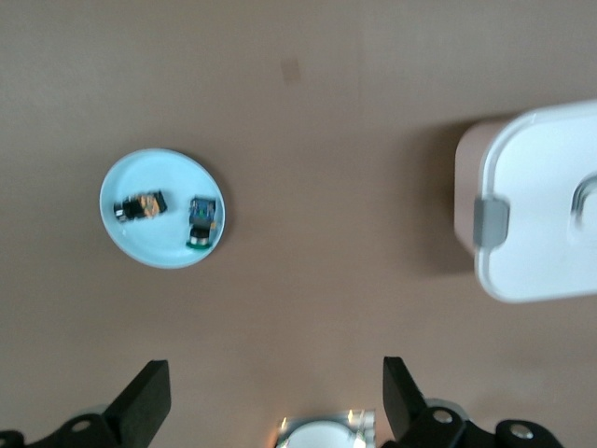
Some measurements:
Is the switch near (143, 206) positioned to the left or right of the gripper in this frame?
left
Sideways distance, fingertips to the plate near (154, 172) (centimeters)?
left: 20.9 cm
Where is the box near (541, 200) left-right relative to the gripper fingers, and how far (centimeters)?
right: 28.5 cm
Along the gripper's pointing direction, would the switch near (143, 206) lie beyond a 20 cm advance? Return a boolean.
true
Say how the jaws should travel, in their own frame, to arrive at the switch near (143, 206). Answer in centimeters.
left: 22.3 cm; up: 6.1 cm; forward: 37.1 cm
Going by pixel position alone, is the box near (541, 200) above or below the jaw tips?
above
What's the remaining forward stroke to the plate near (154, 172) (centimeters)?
38.2 cm
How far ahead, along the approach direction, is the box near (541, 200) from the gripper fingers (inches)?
10.0 in
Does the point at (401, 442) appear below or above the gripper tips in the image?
below
